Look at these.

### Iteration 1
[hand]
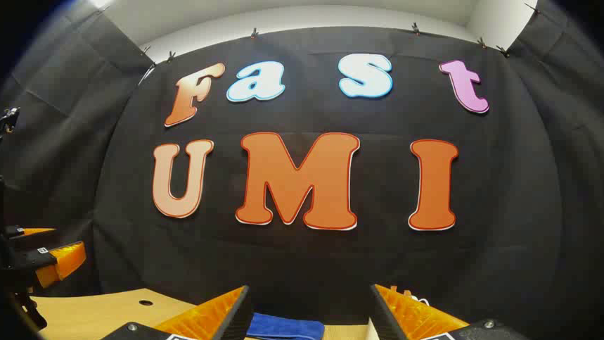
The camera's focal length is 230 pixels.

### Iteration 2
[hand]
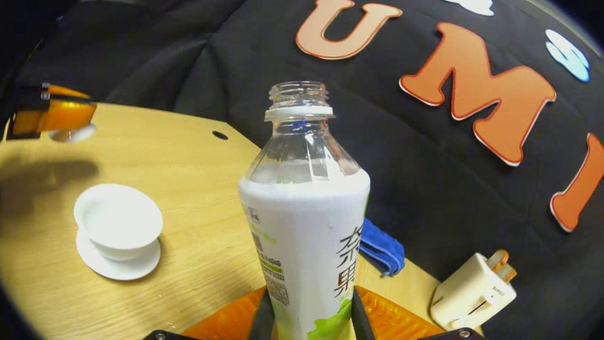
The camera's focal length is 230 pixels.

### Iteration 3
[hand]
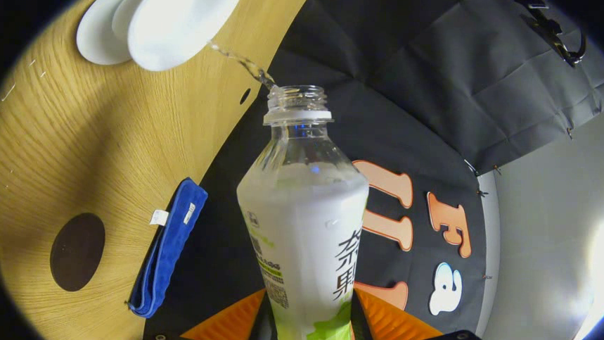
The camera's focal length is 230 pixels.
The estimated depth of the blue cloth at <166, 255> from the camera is 14.3 inches.
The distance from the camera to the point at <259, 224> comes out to 3.3 inches.
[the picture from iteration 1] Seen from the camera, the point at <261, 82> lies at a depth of 32.1 inches.
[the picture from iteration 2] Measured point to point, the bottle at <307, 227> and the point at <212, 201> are 11.4 inches apart.
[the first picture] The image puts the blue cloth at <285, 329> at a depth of 18.6 inches.
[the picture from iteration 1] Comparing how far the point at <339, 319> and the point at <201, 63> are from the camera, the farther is the point at <201, 63>.
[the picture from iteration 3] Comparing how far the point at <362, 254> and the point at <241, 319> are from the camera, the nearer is the point at <241, 319>.
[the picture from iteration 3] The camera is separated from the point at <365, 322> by 3.4 inches.
